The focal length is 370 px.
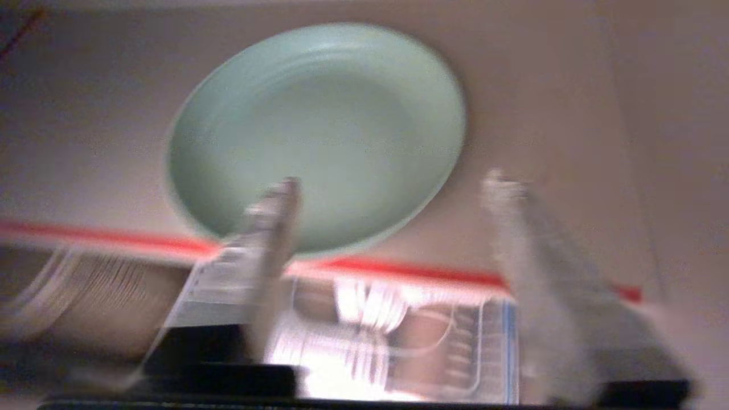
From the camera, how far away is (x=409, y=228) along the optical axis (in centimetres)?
23.2

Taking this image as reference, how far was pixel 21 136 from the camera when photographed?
13.25 inches

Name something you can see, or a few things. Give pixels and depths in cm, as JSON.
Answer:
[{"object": "dish", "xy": [319, 131], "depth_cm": 28.5}]

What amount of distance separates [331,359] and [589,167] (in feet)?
1.034

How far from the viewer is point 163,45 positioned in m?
0.369

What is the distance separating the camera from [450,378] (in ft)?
1.248

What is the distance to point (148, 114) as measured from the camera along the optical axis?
32.7 cm

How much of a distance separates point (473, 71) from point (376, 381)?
31.4 centimetres

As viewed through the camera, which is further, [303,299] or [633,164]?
[303,299]

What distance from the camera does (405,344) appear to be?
419 millimetres

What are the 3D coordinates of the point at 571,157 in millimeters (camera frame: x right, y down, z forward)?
(134, -32, 239)

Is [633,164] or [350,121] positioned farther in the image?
[350,121]

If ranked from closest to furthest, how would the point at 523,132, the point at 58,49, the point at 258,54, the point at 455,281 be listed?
the point at 455,281 < the point at 523,132 < the point at 258,54 < the point at 58,49

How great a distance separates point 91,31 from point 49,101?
0.097 m

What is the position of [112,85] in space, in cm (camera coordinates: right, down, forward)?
(-24.8, -11.7, 35.1)

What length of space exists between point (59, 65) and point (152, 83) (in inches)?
4.84

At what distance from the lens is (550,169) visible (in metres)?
0.237

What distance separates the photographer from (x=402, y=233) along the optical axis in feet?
0.760
